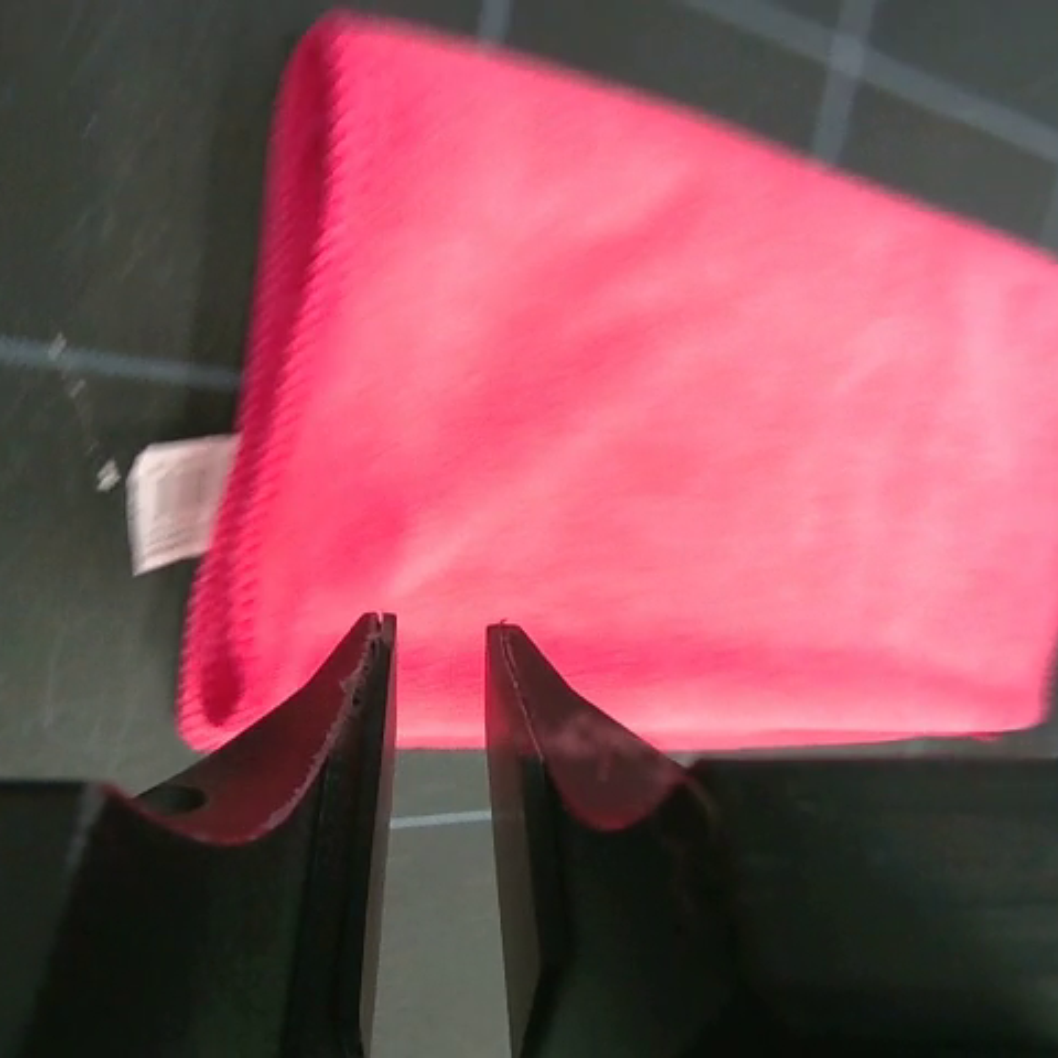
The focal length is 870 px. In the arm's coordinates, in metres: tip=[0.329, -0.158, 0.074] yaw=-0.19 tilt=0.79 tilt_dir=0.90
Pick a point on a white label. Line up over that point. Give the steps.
White label: pixel (179, 474)
Going straight down, the gripper lands at: (359, 584)
Error right in the image: about -0.035 m
Error up in the image: about 0.025 m
Image right, in the arm's axes = (cos(yaw), sin(yaw)) = (cos(-0.19), sin(-0.19)) = (0.982, -0.189)
Image up, in the arm's axes = (-sin(yaw), cos(yaw)) = (0.189, 0.982)
Move = error right * image right + error up * image up = -0.035 * (0.982, -0.189) + 0.025 * (0.189, 0.982) = (-0.030, 0.031) m
Target = tip + move = (0.329, -0.158) + (-0.030, 0.031) = (0.299, -0.127) m
Distance to move = sqrt((-0.030)^2 + 0.031^2) = 0.043 m
Lined up before the move (within 0.02 m)? 0.043 >= 0.02, so no
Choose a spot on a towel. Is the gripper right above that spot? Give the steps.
Towel: pixel (620, 380)
Going straight down, the gripper lands at: (359, 584)
Error right in the image: about 0.064 m
Error up in the image: about 0.043 m
Image right, in the arm's axes = (cos(yaw), sin(yaw)) = (cos(-0.19), sin(-0.19)) = (0.982, -0.189)
Image up, in the arm's axes = (-sin(yaw), cos(yaw)) = (0.189, 0.982)
Move = error right * image right + error up * image up = 0.064 * (0.982, -0.189) + 0.043 * (0.189, 0.982) = (0.071, 0.030) m
Target = tip + move = (0.329, -0.158) + (0.071, 0.030) = (0.400, -0.128) m
Distance to move = sqrt(0.071^2 + 0.030^2) = 0.077 m
Lined up (within 0.02 m)? 0.077 >= 0.02, so no
